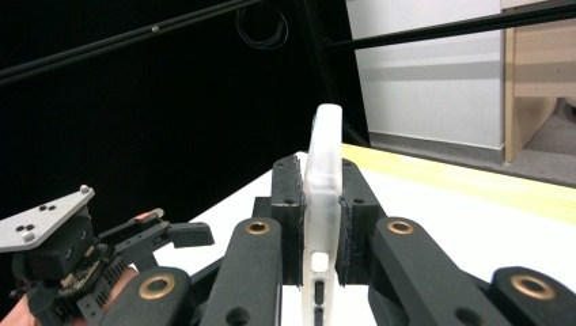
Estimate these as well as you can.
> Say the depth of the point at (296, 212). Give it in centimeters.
Close to 7.7 centimeters.
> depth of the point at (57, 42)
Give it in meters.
I'd say 0.988 meters.
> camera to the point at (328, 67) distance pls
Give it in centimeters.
I'd say 151.6 centimeters.
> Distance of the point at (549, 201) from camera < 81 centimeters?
yep
